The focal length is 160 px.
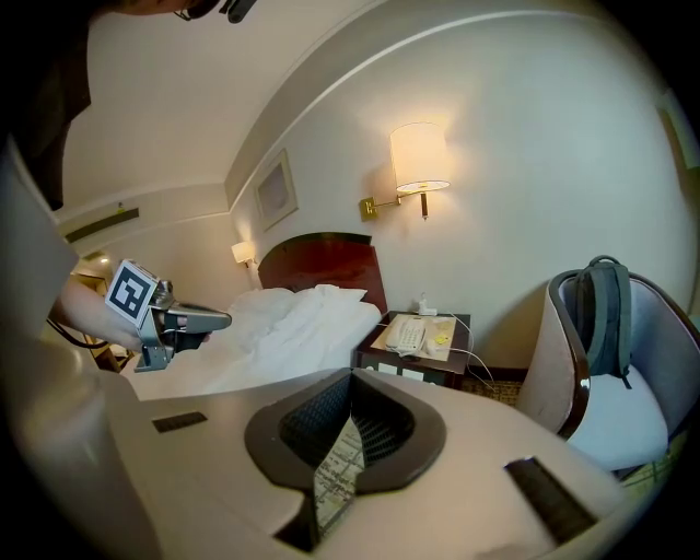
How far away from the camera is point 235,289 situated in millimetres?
2699

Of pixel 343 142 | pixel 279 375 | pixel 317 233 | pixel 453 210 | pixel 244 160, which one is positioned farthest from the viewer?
pixel 244 160

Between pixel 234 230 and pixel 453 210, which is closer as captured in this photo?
pixel 453 210

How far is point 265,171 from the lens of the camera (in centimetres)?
148.0

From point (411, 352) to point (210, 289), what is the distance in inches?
125.65

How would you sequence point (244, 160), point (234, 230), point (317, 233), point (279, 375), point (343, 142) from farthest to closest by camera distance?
1. point (234, 230)
2. point (244, 160)
3. point (317, 233)
4. point (343, 142)
5. point (279, 375)

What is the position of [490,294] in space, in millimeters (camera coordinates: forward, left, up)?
(711, -730, -54)

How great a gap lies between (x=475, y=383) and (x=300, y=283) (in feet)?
5.620

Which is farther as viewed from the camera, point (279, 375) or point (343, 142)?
point (343, 142)

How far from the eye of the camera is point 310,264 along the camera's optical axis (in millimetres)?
1464

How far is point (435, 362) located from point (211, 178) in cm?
385.4

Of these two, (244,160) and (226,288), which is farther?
(226,288)

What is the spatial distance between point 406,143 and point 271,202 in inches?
60.00

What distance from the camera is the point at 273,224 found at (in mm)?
1667

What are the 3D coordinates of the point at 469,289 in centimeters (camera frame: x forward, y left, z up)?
(77.5, -63.8, -2.7)

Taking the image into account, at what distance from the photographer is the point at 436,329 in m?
0.763

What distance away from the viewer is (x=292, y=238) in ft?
4.981

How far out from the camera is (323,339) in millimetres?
731

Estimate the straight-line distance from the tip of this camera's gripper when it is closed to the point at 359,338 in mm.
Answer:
841

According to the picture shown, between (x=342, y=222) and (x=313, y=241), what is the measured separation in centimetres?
34.7

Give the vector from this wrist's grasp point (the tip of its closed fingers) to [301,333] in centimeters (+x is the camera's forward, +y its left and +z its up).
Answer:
(64.6, 22.7, -17.9)

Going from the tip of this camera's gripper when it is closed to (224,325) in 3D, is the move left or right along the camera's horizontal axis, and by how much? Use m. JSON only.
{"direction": "left", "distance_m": 0.195}

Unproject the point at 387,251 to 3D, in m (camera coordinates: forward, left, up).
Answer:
(0.998, -0.230, 0.206)

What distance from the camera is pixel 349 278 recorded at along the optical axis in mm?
1232

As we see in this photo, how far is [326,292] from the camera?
101.8cm

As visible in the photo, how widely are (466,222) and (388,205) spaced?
1.415 feet

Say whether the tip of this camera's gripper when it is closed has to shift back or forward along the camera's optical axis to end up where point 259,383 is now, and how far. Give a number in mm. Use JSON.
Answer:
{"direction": "forward", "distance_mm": 415}
